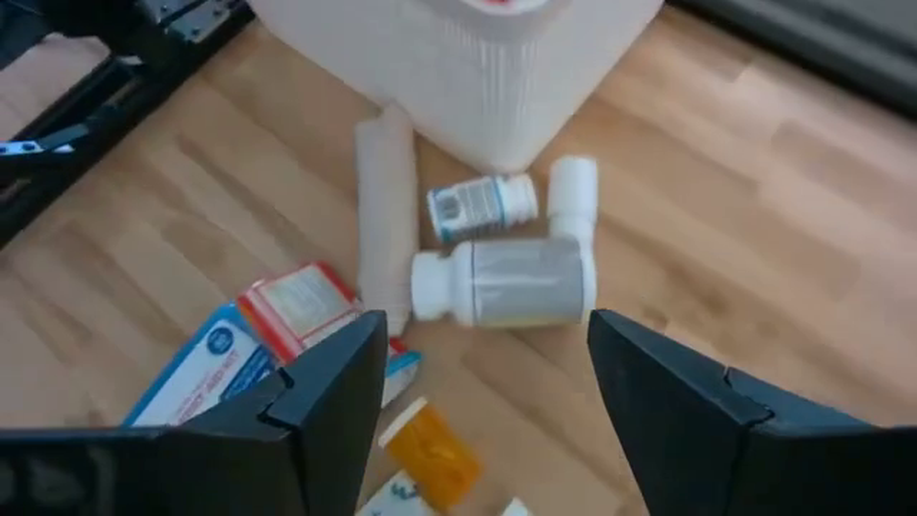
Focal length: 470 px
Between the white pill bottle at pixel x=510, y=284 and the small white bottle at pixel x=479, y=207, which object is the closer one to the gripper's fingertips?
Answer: The white pill bottle
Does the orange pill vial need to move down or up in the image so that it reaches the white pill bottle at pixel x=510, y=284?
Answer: Up
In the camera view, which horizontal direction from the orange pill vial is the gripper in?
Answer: Right
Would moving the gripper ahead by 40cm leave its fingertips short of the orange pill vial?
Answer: No
